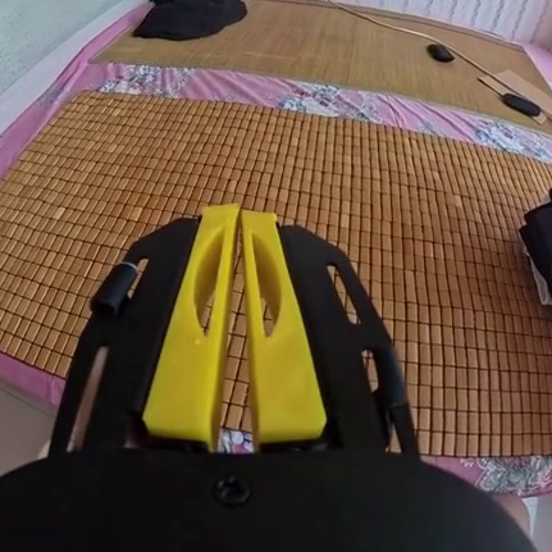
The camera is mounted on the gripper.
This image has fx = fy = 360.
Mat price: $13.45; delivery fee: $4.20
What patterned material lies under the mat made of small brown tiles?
Pink floral fabric

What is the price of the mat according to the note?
The mat's price is $13.45.

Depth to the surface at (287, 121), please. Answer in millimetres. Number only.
1200

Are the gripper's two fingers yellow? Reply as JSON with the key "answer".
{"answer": "yes"}

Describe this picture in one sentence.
A black gripper with two yellow fingers is held above a brown tiled mat on pink floral fabric, with a few dark objects lying around the edges.

